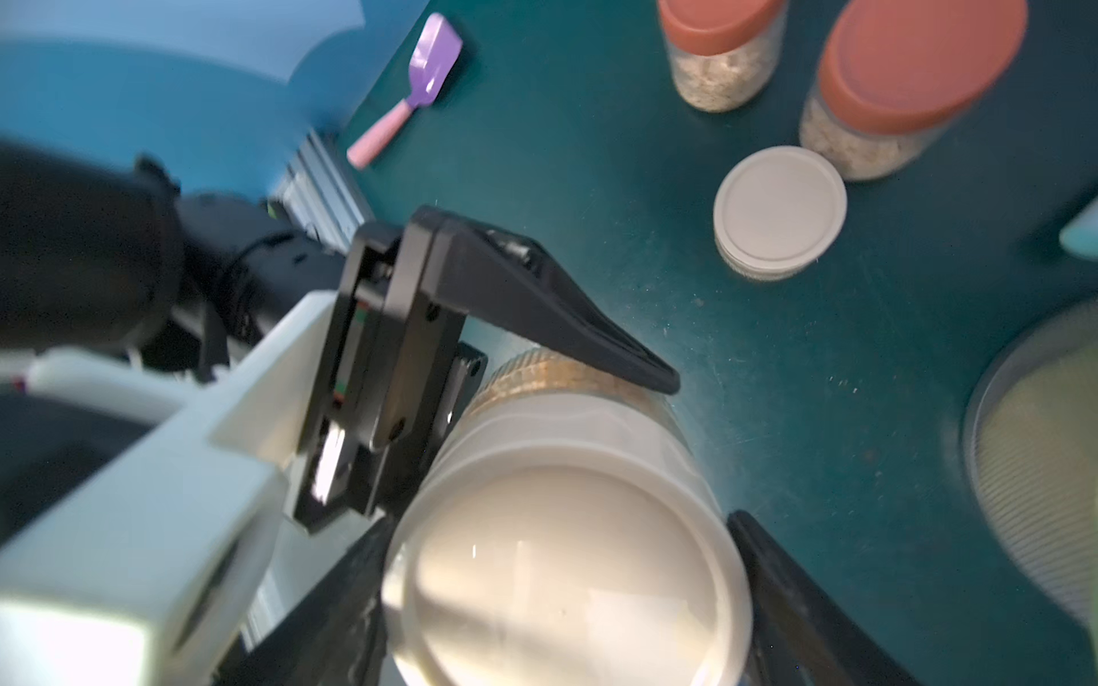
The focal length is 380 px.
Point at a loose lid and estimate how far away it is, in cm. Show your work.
Pixel: (780, 210)
Edge pixels: (741, 160), (813, 261)
Size in pixels = √((813 − 741)² + (261 − 160)²) = 124 px
Physical size ≈ 8.1 cm
Depth = focal length × physical size / size in pixels = 380 × 8.1 / 124 = 24.8 cm
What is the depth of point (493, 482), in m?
0.079
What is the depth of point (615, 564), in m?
0.080
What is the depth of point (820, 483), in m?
0.310
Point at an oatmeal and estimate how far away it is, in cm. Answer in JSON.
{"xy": [600, 384], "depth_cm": 10.9}
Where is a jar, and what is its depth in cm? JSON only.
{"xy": [535, 375], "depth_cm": 11.1}
